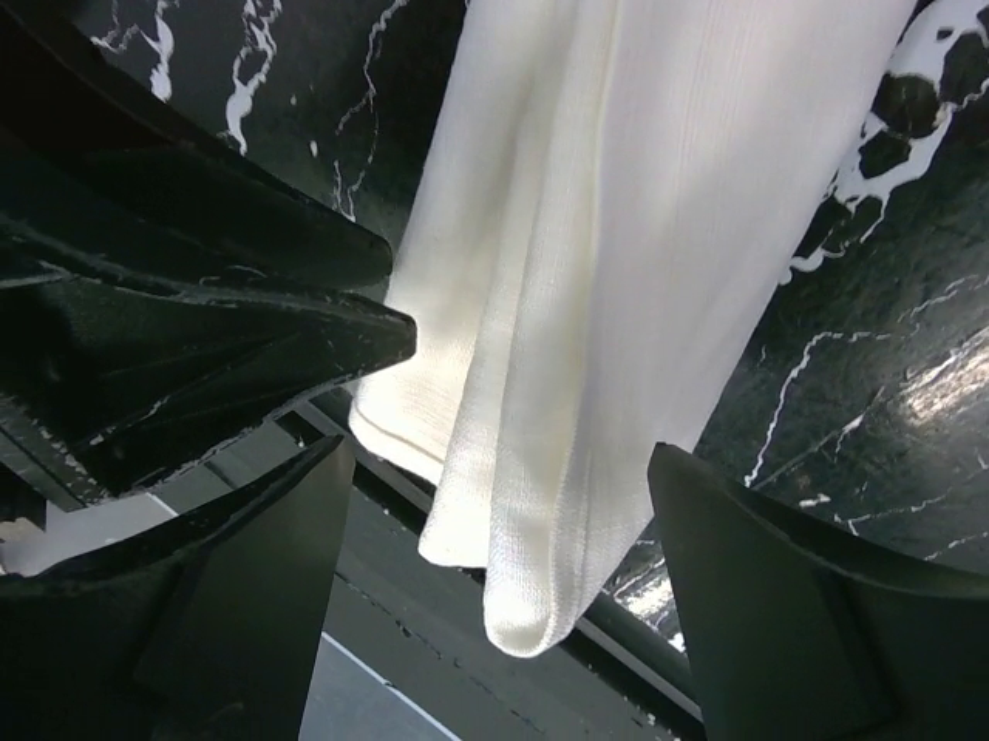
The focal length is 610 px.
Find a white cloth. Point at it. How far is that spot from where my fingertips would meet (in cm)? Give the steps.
Where the fingertips would meet: pixel (493, 456), depth: about 14.9 cm
White cloth: pixel (637, 153), depth: about 12.4 cm
Ahead = object depth - fingertip depth = 12.4 - 14.9 = -2.5 cm
Right of the fingertips: about 3.0 cm
Down from the fingertips: about -6.5 cm
Straight-line distance = sqrt(ahead^2 + right^2 + down^2) = sqrt((-2.5)^2 + 3.0^2 + (-6.5)^2) = 7.6 cm
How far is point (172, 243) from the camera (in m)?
0.108
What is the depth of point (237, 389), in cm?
14.2
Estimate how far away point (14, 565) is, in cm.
51.2
